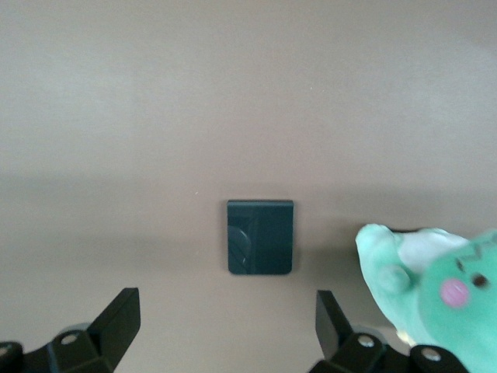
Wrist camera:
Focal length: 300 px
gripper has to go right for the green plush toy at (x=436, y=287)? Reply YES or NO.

YES.

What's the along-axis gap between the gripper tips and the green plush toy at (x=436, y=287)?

40mm forward.

